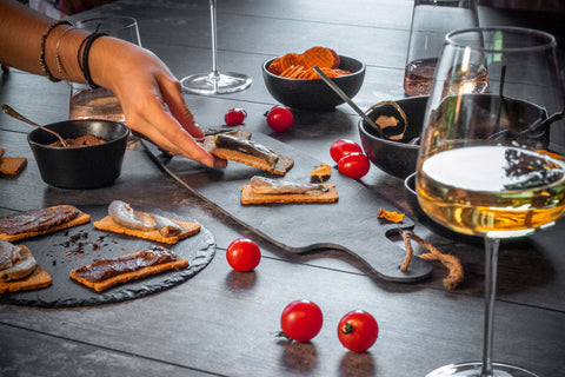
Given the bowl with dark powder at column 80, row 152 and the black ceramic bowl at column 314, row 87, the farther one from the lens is the black ceramic bowl.
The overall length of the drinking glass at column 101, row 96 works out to 10.8 centimeters.
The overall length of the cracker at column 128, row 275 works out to 9.2 centimeters.
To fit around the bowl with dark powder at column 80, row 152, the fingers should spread 8.5 centimeters.
